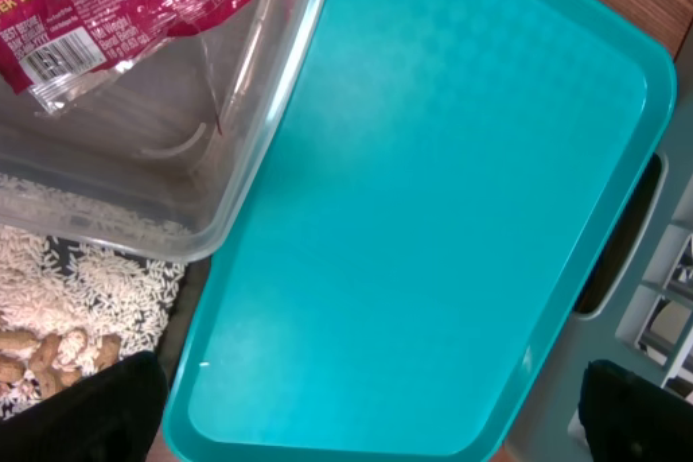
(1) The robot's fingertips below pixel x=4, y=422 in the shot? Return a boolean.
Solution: false
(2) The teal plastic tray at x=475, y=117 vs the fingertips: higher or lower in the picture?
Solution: higher
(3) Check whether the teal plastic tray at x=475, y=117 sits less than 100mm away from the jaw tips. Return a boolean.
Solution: false
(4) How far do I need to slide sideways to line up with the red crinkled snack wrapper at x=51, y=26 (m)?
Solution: left 0.145m
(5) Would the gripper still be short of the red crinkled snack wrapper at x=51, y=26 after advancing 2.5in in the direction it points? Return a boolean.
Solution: true
